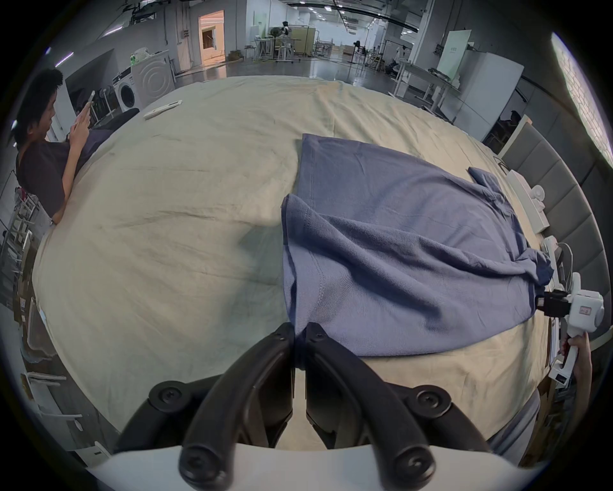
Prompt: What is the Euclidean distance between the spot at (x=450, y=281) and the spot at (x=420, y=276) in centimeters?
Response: 5.2

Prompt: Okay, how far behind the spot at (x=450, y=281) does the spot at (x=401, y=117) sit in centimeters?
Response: 25.0

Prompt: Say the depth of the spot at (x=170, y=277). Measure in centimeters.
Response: 15.6

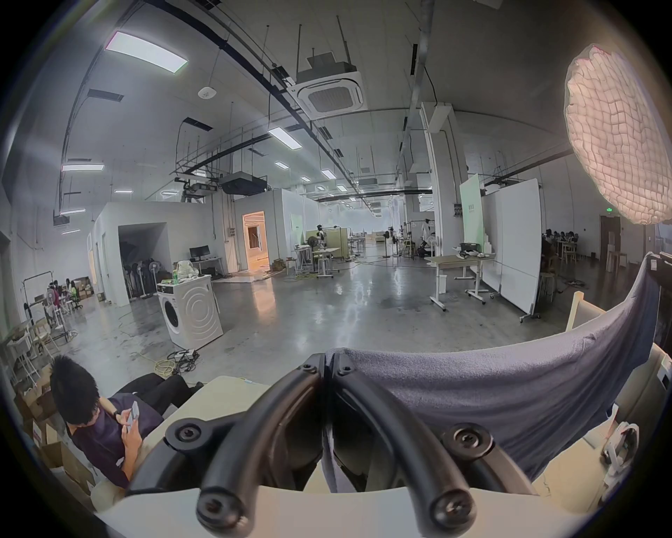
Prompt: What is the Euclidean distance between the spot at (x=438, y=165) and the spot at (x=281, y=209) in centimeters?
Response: 527.6

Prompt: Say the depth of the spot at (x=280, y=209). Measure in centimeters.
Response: 660.2

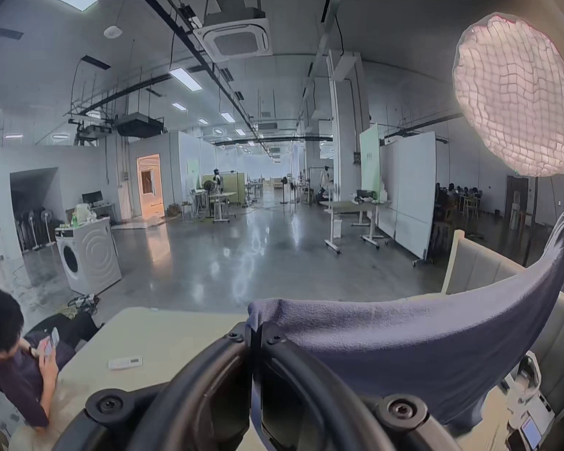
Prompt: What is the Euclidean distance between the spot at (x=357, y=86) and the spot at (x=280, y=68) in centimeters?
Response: 244.0

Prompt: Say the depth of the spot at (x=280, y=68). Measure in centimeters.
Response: 539.8

